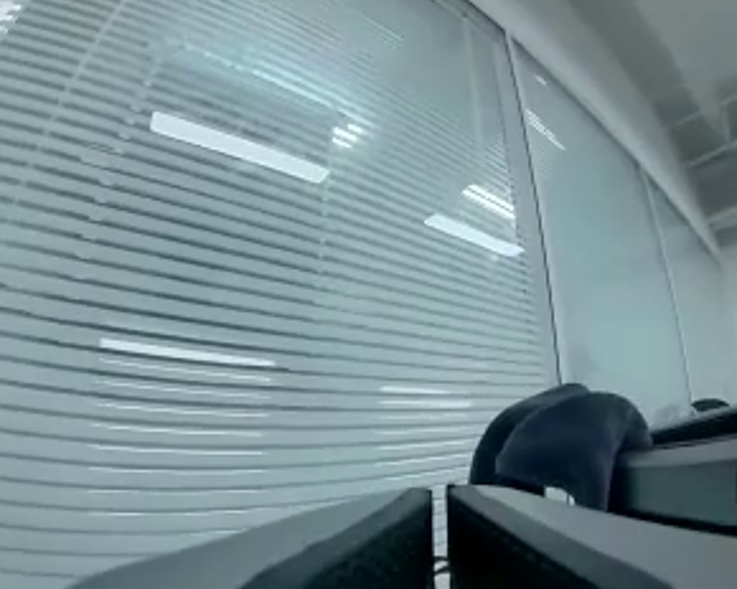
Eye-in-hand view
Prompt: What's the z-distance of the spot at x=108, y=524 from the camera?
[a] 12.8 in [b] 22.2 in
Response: [a]

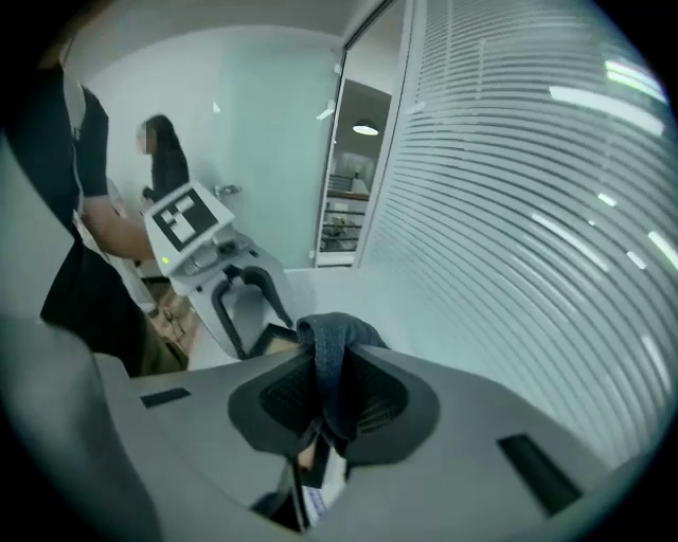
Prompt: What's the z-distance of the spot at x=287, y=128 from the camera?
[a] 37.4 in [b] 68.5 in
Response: [a]

